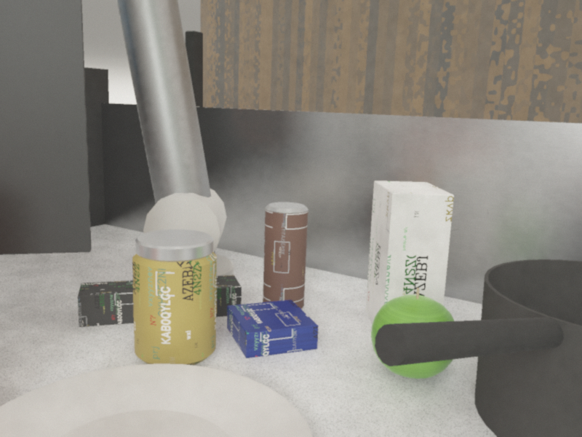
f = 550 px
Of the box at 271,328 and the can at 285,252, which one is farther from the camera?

In terms of distance to the camera, between the can at 285,252 and the box at 271,328 the larger belongs to the can.

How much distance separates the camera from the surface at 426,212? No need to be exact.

The surface at 426,212 is at a depth of 58 cm.

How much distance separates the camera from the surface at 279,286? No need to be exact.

The z-distance from the camera to the surface at 279,286 is 68 cm.

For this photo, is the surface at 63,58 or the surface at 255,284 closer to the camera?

In this photo, of the surface at 63,58 and the surface at 255,284, the one closer to the camera is the surface at 63,58.

